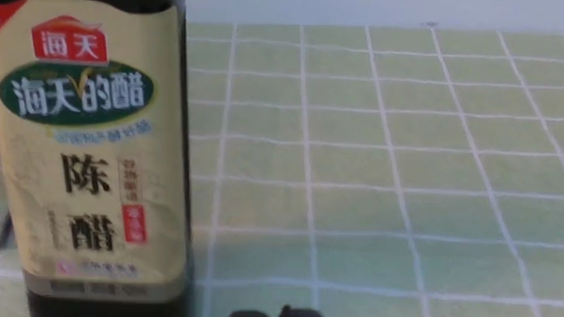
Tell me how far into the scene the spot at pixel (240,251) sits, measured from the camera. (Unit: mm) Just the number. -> 368
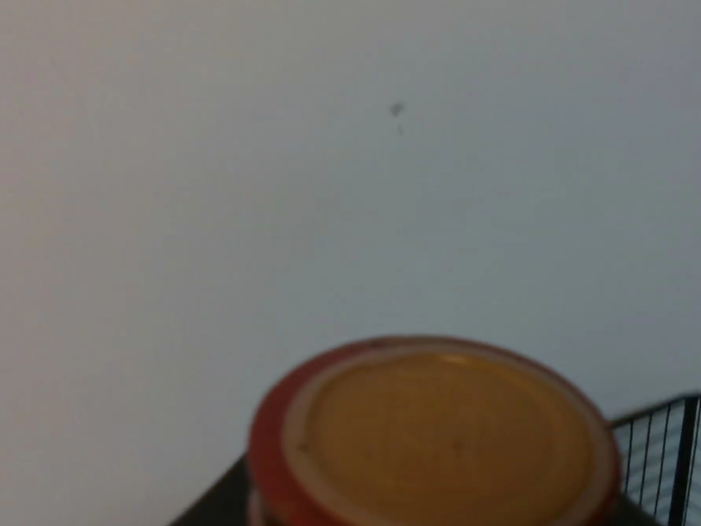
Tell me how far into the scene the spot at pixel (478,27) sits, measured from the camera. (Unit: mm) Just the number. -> 223
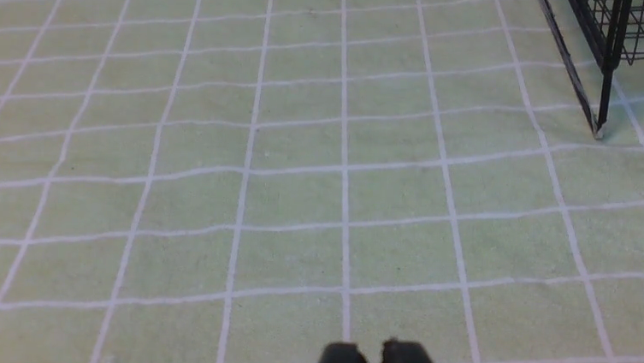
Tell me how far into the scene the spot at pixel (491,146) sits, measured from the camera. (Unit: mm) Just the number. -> 376
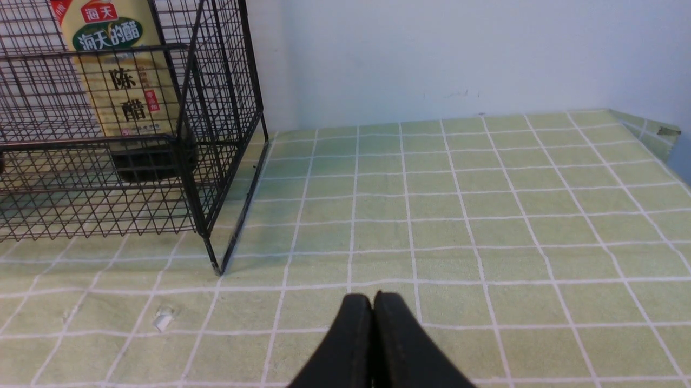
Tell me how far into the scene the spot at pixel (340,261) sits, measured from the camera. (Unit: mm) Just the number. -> 375
